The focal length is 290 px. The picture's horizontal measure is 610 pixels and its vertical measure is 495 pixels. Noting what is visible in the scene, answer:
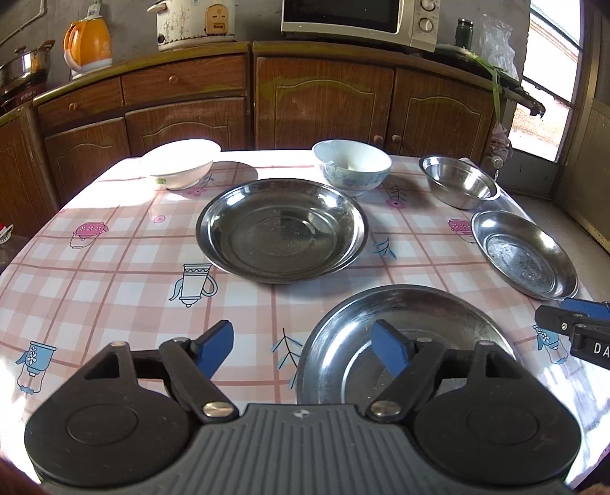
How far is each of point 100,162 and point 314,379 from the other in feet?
2.97

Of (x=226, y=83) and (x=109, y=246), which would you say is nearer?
(x=109, y=246)

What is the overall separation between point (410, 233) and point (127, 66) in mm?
818

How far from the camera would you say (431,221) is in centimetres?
41.9

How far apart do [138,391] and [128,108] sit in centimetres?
86.1

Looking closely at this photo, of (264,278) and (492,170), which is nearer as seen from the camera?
(264,278)

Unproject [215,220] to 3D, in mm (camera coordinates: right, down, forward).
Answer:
(-115, -51, 354)

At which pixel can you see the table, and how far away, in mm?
(114, 274), 295 mm

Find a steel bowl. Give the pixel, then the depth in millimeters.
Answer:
[459,182], 498 millimeters

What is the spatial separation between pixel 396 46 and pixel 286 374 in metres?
0.89

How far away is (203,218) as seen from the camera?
0.34 m

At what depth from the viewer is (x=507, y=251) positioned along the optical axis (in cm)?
36.6

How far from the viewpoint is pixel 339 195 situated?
1.297ft

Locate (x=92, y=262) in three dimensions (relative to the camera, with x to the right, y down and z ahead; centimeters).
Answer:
(-28.2, 0.3, 30.3)

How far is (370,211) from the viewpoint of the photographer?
0.42m

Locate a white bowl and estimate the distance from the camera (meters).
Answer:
(178, 163), 0.472 meters

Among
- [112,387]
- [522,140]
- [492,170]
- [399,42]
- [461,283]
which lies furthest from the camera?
[522,140]

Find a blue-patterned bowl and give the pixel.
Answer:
[352,167]

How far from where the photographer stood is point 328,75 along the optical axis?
0.62 m

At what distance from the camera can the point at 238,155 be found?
0.55 metres

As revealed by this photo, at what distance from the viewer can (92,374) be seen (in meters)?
0.07
